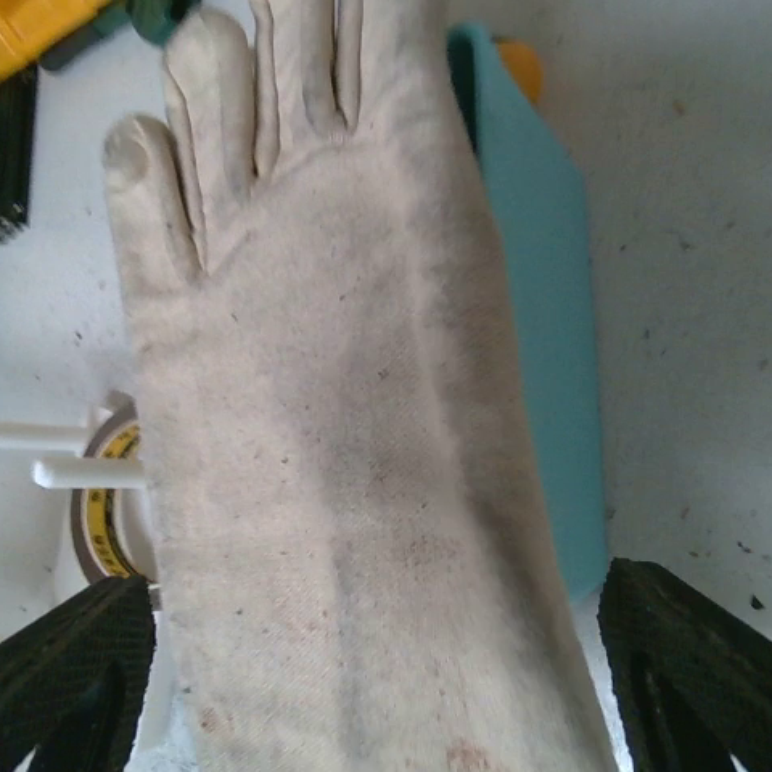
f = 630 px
What's the distance between the gripper's fingertips and the teal bin at <533, 184>? 117 mm
